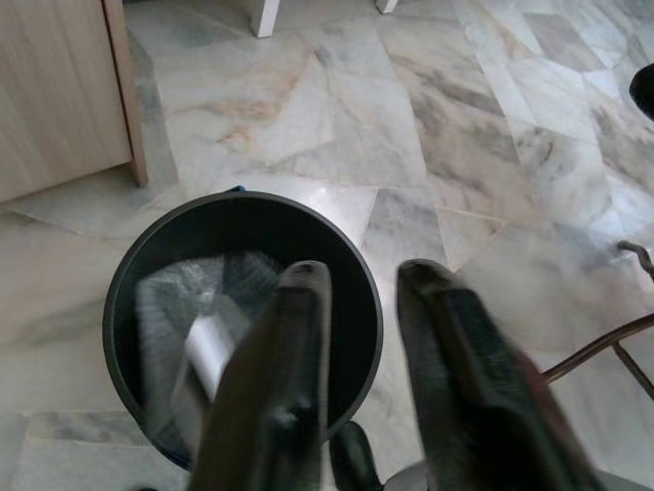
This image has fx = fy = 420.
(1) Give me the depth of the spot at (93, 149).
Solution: 59.0 centimeters
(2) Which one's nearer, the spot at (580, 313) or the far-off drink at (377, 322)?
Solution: I can't see the far-off drink here.
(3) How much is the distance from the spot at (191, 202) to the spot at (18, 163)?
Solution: 25.8 centimeters
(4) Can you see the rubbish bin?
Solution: yes
